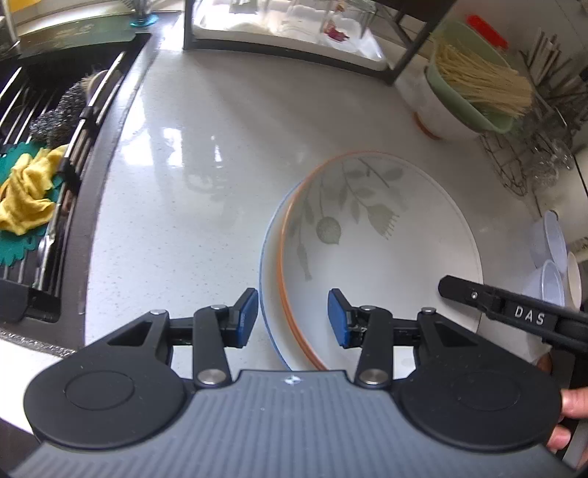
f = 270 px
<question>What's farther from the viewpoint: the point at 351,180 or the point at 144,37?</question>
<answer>the point at 144,37</answer>
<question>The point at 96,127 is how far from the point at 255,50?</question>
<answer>about 210 mm</answer>
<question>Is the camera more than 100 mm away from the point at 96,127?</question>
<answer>yes</answer>
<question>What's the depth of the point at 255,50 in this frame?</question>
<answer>about 290 mm</answer>
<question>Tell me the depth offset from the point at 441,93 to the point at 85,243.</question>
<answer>about -88 mm</answer>
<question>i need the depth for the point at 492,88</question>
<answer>about 239 mm</answer>
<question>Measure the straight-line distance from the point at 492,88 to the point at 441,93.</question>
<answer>about 77 mm</answer>
